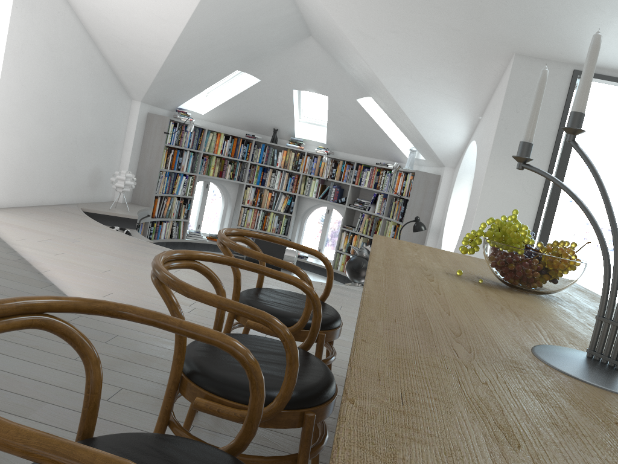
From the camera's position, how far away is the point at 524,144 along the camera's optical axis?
49.2 inches

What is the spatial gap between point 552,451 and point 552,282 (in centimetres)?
127

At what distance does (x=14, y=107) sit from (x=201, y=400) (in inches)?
198

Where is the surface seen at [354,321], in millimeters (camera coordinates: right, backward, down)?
(348, -4090, 808)

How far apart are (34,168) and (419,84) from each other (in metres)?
4.24

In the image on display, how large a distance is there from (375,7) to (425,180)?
3.19m

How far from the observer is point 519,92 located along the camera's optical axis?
4.77 m

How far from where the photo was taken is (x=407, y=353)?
0.89 metres

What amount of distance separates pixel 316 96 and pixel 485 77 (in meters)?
17.7

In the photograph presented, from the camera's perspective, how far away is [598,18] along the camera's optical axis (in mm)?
4162

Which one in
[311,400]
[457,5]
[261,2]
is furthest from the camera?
[261,2]

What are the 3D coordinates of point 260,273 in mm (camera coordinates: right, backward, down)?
(-164, -1806, 194)

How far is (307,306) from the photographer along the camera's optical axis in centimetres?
202

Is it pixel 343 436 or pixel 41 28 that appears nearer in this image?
pixel 343 436

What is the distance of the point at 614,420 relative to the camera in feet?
2.58

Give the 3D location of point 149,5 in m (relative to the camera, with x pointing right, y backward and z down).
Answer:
(-1.62, -5.46, -2.15)

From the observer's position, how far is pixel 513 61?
476 cm

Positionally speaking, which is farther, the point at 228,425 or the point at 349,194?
the point at 349,194

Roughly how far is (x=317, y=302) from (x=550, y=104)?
12.6ft

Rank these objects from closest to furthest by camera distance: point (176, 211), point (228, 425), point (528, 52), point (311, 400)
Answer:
point (311, 400) → point (228, 425) → point (528, 52) → point (176, 211)

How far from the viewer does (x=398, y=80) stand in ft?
18.3

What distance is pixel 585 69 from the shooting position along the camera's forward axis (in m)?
1.15

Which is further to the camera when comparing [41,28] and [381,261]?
[41,28]
